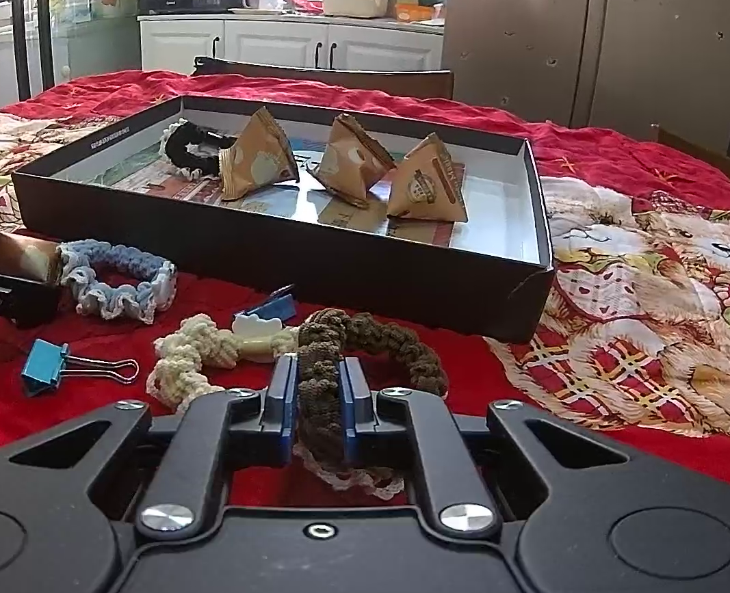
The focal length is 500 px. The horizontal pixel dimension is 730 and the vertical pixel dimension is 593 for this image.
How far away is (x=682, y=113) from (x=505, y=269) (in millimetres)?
1362

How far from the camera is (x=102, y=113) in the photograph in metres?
0.508

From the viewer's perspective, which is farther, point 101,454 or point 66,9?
point 66,9

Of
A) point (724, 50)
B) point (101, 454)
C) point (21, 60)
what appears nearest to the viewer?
point (101, 454)

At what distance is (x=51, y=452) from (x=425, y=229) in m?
0.265

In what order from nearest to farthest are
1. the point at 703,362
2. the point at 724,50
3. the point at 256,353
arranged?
the point at 256,353 < the point at 703,362 < the point at 724,50

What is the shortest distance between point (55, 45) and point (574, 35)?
1.875 meters

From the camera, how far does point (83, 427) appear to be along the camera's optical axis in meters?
0.074

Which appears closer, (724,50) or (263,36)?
(724,50)

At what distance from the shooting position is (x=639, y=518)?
0.181 ft

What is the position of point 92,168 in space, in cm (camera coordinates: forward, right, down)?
(33.5, -20.4, -9.3)

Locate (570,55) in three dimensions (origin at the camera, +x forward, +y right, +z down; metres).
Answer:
(1.195, 0.575, -0.635)

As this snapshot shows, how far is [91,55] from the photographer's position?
1766 mm

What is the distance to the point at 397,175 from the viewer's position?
1.011 ft

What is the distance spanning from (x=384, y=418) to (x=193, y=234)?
0.590ft

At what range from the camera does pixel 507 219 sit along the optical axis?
0.336 metres

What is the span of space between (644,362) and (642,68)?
1.292 m

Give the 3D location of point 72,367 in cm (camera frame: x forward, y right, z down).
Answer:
(18.9, -12.2, 3.3)

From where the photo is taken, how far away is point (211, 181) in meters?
0.347

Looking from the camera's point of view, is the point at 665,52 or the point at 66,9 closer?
the point at 665,52

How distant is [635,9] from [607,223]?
3.738 ft

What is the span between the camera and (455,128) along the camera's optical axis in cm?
39.4

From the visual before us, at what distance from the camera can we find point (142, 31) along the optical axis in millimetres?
1868
